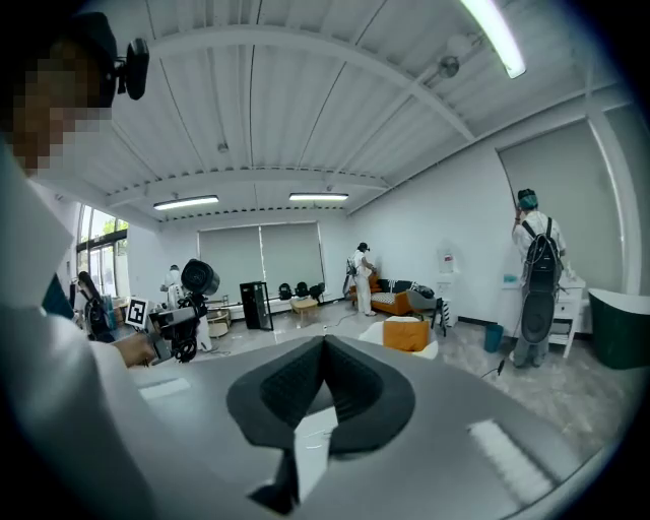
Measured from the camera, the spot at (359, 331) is 8.7 feet away.
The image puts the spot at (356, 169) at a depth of 8.7 feet.
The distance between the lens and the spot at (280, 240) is 15.0 feet.
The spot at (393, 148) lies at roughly 6.7 feet from the camera.
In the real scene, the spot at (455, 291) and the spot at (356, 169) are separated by 9.2 feet, point to point.
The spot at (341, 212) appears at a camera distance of 16.6 feet.
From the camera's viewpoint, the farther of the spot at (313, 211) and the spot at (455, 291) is the spot at (313, 211).
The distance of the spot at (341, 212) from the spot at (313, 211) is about 3.3 feet.
